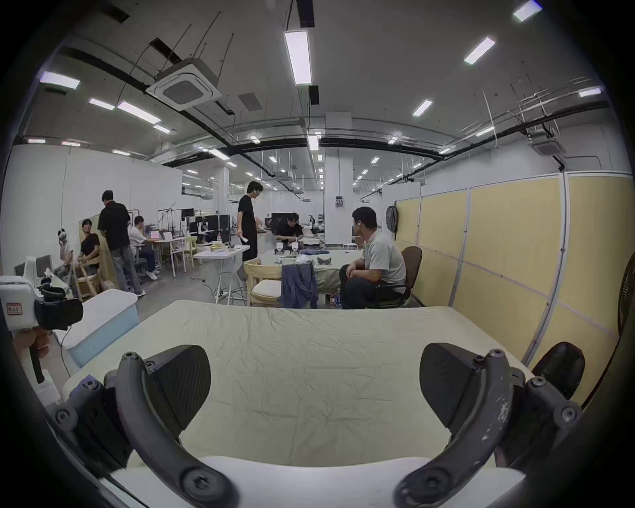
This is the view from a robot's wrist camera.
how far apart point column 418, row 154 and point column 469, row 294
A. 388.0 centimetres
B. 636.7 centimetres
B
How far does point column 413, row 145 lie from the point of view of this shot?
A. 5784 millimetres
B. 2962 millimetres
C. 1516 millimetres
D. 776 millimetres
A
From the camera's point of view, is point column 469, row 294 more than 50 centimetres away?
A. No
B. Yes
B
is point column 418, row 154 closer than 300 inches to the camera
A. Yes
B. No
A
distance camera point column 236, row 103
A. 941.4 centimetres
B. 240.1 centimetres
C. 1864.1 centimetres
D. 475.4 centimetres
D
